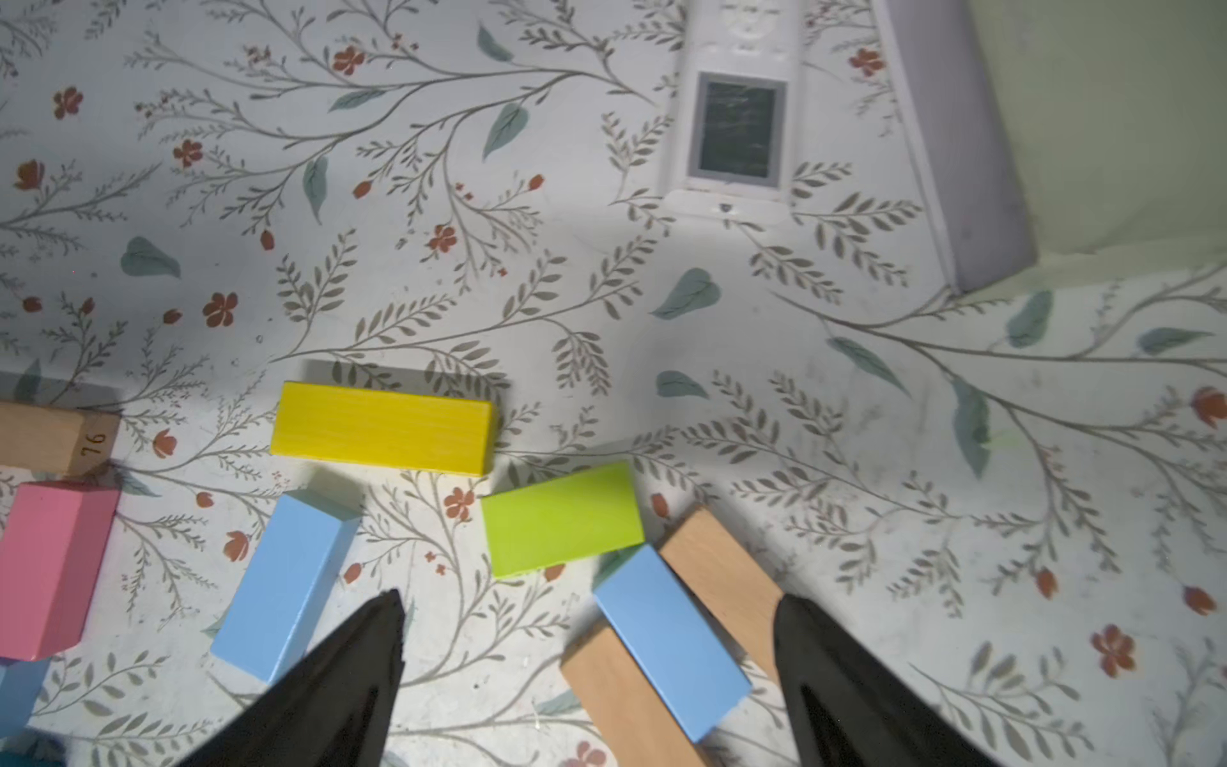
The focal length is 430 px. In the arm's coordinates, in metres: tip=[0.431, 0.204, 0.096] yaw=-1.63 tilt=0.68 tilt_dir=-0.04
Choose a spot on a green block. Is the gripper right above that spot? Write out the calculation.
Green block: pixel (562, 517)
Spot straight below the gripper: (601, 559)
Offset right in the picture ≈ -0.016 m
Offset up in the picture ≈ 0.014 m
Picture right, in the arm's axes = (cos(yaw), sin(yaw)) = (cos(-1.63), sin(-1.63)) = (-0.059, -0.998)
Picture up, in the arm's axes = (-sin(yaw), cos(yaw)) = (0.998, -0.059)
Move = offset right · picture right + offset up · picture up = -0.016 · (-0.059, -0.998) + 0.014 · (0.998, -0.059) = (0.015, 0.015) m
Target = tip + move = (0.431, 0.204) + (0.015, 0.015) = (0.446, 0.219) m
Distance to move = √(0.015² + 0.015²) = 0.021 m
Lined up (within 0.02 m)? 0.021 ≥ 0.02, so no
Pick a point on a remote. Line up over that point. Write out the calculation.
Remote: pixel (733, 119)
Spot straight below the gripper: (601, 559)
Offset right in the picture ≈ 0.058 m
Offset up in the picture ≈ 0.173 m
Picture right, in the arm's axes = (cos(yaw), sin(yaw)) = (cos(-1.63), sin(-1.63)) = (-0.059, -0.998)
Picture up, in the arm's axes = (-sin(yaw), cos(yaw)) = (0.998, -0.059)
Move = offset right · picture right + offset up · picture up = 0.058 · (-0.059, -0.998) + 0.173 · (0.998, -0.059) = (0.169, -0.068) m
Target = tip + move = (0.431, 0.204) + (0.169, -0.068) = (0.600, 0.136) m
Distance to move = √(0.169² + (-0.068)²) = 0.182 m
Lined up already (within 0.02 m)? 0.182 ≥ 0.02, so no
